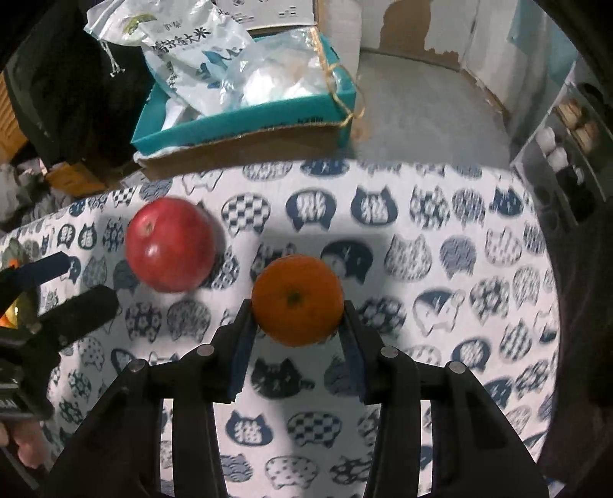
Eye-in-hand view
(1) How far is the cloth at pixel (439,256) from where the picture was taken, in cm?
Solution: approximately 17.2 cm
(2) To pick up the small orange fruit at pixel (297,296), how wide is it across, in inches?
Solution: approximately 1.6 in
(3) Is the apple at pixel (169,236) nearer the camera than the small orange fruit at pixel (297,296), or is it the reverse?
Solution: the small orange fruit
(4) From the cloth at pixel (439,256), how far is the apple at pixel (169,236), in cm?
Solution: approximately 20.4 cm
